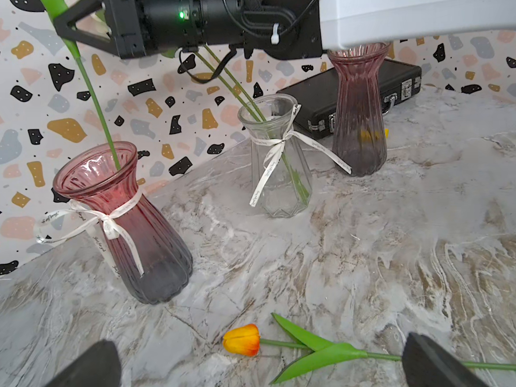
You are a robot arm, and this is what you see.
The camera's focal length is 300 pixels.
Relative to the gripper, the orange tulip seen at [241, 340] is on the left.
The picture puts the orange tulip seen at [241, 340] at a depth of 14 in.
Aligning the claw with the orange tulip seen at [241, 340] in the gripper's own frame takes 1 in to the left and 9 in down.
